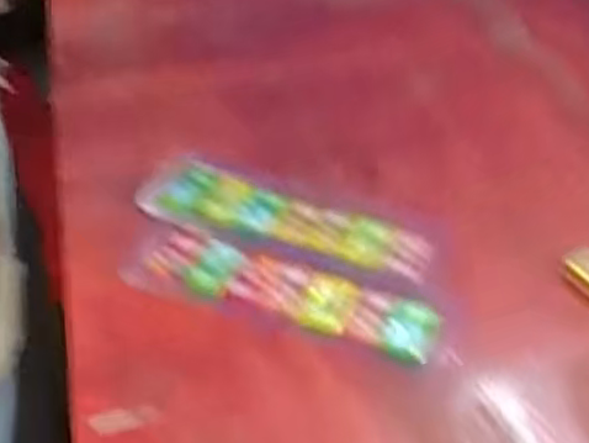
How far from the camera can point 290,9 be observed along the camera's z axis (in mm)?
542

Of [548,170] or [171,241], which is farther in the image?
[548,170]

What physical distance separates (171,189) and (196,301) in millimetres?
71

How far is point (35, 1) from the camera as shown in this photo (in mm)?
830

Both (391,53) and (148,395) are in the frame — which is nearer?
(148,395)

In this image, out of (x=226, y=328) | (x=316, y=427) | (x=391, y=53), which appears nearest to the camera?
(x=316, y=427)

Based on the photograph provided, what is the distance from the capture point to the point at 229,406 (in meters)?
0.307

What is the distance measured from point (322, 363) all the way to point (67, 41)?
287mm

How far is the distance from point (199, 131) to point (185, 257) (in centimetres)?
11.5

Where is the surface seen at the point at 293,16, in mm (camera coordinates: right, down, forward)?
(0, -130, 534)

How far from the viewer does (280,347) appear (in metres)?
0.325

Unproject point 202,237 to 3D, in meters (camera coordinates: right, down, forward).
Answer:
(-0.040, 0.007, 0.364)

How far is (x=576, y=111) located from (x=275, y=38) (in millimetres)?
186

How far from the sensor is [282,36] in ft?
1.704

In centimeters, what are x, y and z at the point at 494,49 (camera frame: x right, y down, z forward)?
(11.6, -9.9, 48.6)

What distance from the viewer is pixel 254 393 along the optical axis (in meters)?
0.311

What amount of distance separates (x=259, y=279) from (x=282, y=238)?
0.027 metres

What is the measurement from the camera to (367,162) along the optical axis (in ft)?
1.357

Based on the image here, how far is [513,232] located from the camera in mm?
373

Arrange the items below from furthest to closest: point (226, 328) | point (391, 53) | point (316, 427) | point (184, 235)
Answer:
point (391, 53) > point (184, 235) > point (226, 328) > point (316, 427)

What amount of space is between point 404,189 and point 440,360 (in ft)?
0.349

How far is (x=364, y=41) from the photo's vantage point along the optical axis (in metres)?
0.494

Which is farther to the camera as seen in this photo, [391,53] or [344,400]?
[391,53]
